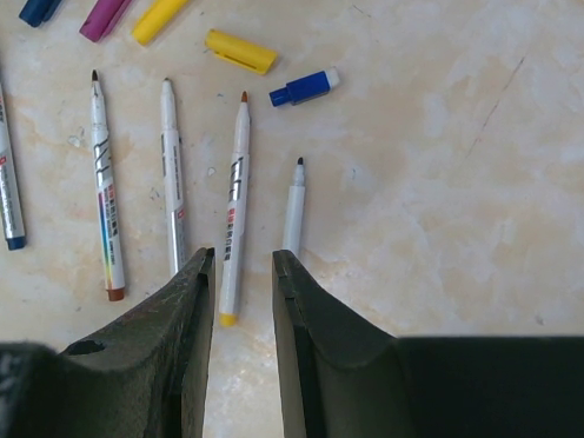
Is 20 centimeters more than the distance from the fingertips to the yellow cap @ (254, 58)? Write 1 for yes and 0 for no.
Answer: 1
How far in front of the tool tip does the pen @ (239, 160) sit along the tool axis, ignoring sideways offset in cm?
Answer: ~10.4 centimeters.
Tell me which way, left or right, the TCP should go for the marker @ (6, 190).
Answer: Left.
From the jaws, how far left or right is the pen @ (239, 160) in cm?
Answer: Left 0.6 centimeters.
